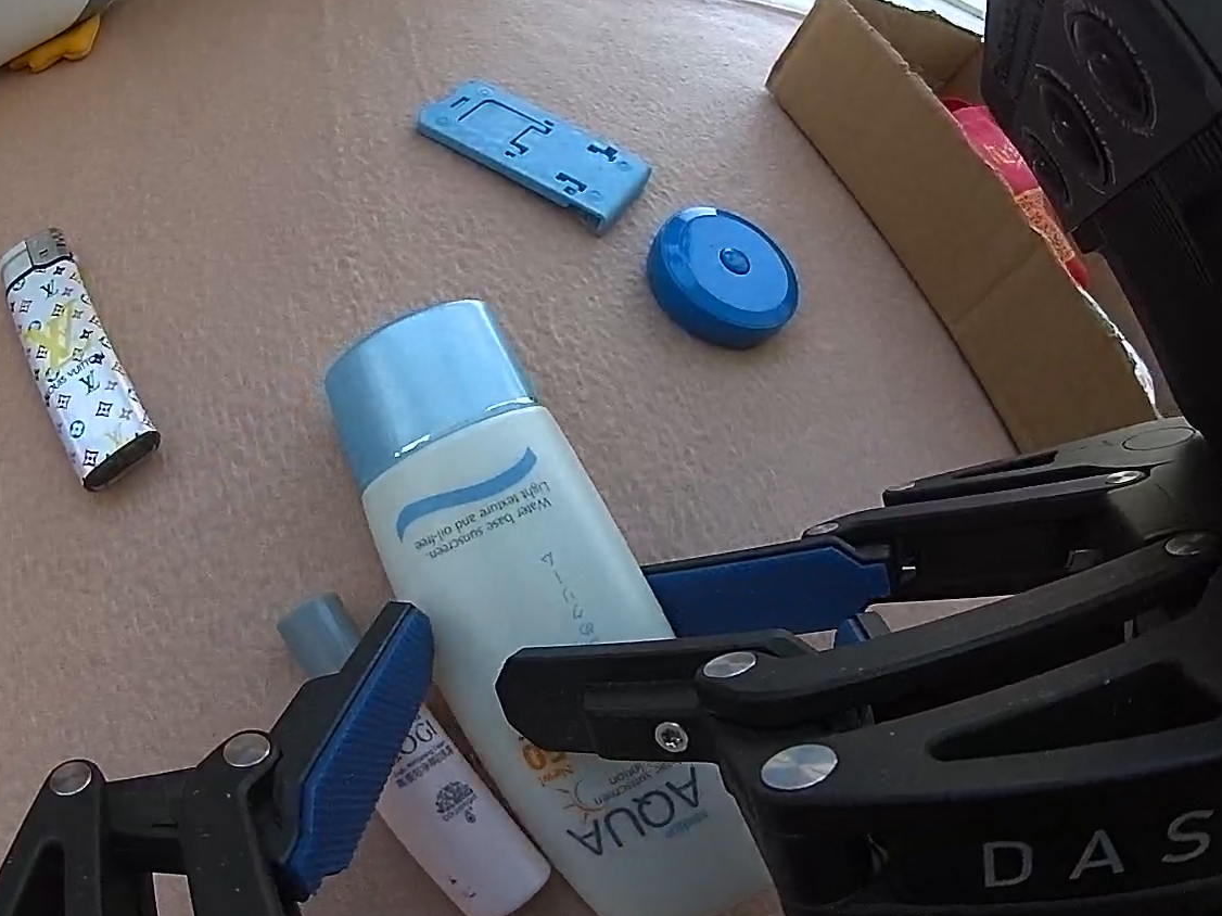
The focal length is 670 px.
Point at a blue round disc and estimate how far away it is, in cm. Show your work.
Location: (723, 280)
Edges: (665, 221), (775, 331)
Size in pixels = sqrt((775 - 665)^2 + (331 - 221)^2) = 156 px
True size ≈ 4.8 cm
Distance = focal length * true size / size in pixels = 670 * 4.8 / 156 = 20.6 cm
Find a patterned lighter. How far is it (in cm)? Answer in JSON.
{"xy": [101, 422], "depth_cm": 11.4}
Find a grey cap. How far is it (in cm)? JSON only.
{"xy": [318, 633], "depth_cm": 11.5}
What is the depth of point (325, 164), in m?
0.179
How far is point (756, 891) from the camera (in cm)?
11.1
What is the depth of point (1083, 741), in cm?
4.4
